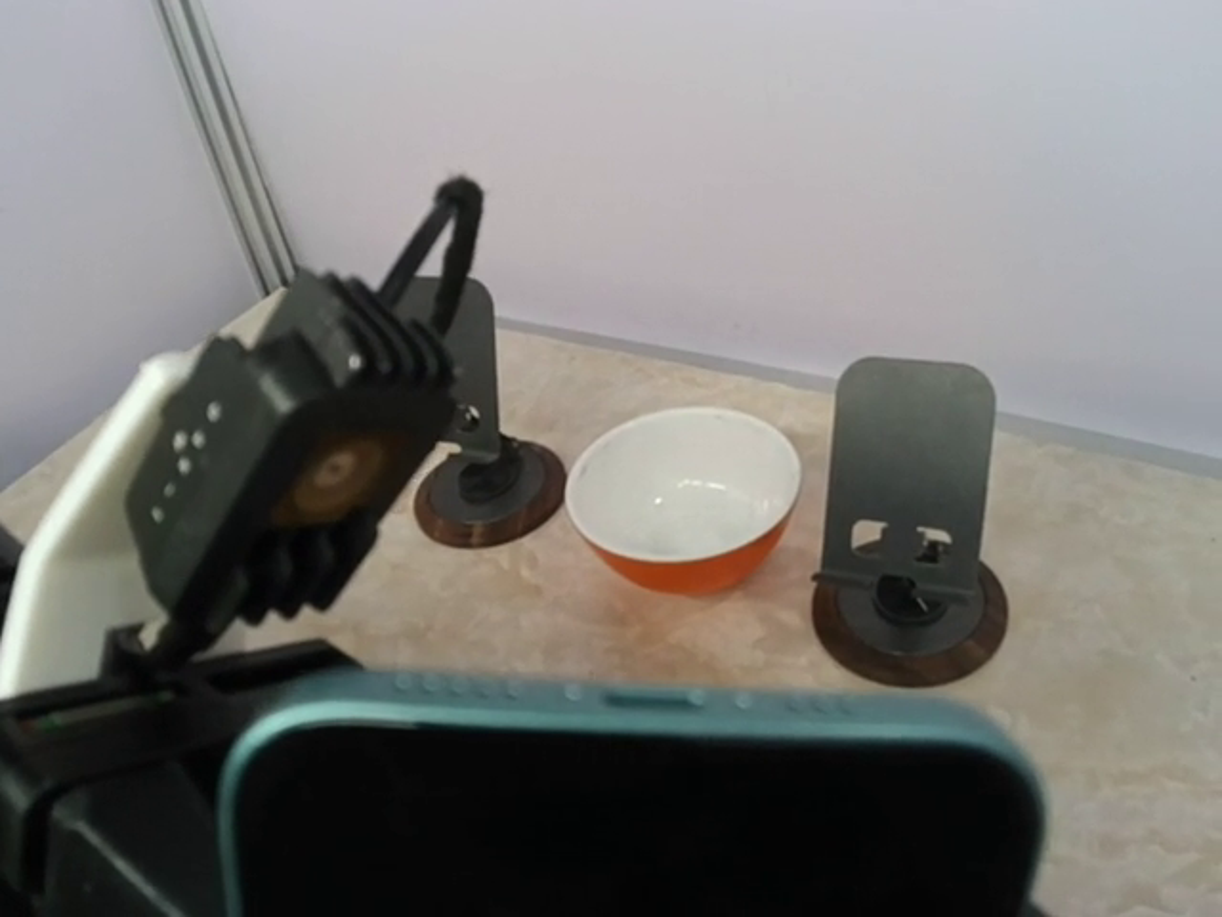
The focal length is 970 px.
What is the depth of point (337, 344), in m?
0.127
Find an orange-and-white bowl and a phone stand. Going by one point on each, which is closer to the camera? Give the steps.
Orange-and-white bowl: at (680, 495), depth ≈ 52.3 cm
Phone stand: at (909, 602), depth ≈ 44.6 cm
Compare the depths: 44.6 < 52.3
Closer: phone stand
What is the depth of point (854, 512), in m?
0.414
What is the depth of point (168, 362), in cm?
13.7
